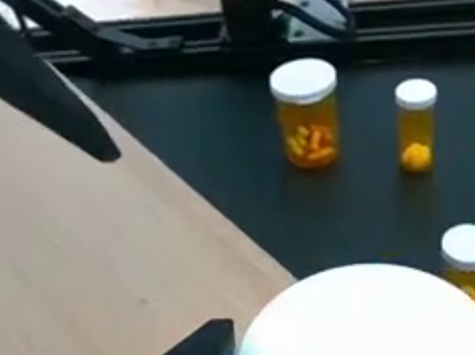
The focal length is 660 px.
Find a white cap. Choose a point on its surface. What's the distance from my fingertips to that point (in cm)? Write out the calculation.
Where the fingertips would meet: at (358, 343), depth ~ 10.9 cm
White cap: at (303, 78), depth ~ 45.0 cm
Forward = object depth - fingertip depth = 45.0 - 10.9 = 34.1 cm
Right of the fingertips ~ -0.5 cm
Down from the fingertips ~ -12.3 cm
Straight-line distance = sqrt(forward**2 + right**2 + down**2) = sqrt(34.1**2 + (-0.5)**2 + (-12.3)**2) = 36.3 cm
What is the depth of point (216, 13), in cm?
62.6
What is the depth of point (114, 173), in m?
0.269
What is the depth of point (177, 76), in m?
0.603
